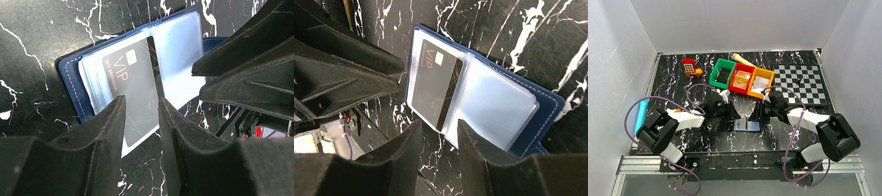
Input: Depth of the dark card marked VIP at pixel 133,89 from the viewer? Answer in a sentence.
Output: The estimated depth of the dark card marked VIP at pixel 133,89 from the camera is 7.0 inches.
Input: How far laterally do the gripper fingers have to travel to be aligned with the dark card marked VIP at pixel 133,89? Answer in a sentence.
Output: Measured left/right from the fingertips, the dark card marked VIP at pixel 133,89 sits 0.3 inches to the left.
